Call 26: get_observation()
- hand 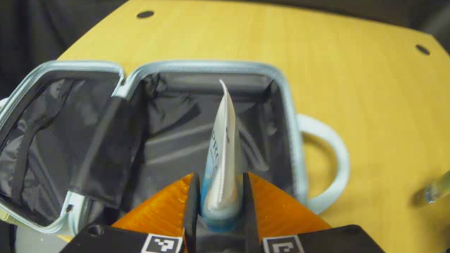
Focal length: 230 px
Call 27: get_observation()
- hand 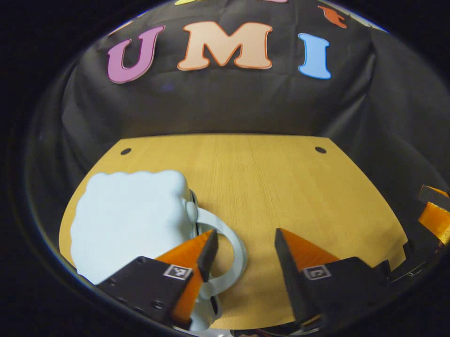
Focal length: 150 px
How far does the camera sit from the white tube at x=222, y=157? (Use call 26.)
12.0 cm
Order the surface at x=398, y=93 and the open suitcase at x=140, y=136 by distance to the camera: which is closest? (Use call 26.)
the open suitcase at x=140, y=136
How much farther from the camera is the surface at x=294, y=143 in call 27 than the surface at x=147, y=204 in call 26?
46.5 cm
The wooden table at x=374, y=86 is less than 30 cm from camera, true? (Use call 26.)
no
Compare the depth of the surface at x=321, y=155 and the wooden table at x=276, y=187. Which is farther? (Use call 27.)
the surface at x=321, y=155
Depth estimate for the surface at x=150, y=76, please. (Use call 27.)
42.4 cm
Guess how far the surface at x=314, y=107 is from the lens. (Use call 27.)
51.7 cm
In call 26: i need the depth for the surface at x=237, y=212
11.5 cm
